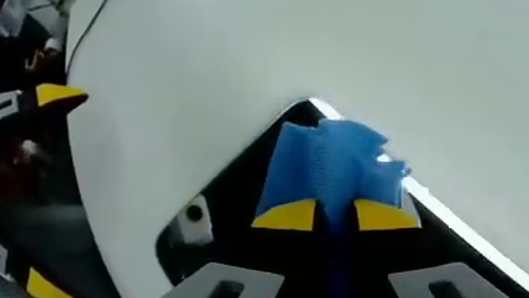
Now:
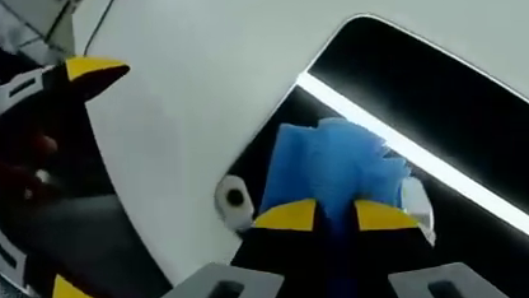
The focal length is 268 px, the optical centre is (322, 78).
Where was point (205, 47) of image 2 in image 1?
[166, 89]
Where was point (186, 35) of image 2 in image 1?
[153, 69]
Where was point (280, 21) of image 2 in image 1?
[235, 79]
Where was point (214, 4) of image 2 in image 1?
[182, 41]
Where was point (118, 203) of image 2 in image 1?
[84, 214]
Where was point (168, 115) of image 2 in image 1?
[128, 149]
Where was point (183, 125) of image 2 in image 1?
[139, 164]
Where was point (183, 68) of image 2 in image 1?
[146, 105]
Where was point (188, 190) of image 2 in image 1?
[138, 224]
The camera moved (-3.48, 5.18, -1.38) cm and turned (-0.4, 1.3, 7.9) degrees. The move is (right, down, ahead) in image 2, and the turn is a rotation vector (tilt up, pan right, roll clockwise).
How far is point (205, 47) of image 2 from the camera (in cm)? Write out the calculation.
Same point in image 1: (166, 89)
Lens distortion: too large to triangulate
Estimated depth: about 20.8 cm
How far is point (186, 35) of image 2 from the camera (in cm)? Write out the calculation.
Same point in image 1: (153, 69)
Lens distortion: too large to triangulate
Estimated depth: about 22.2 cm
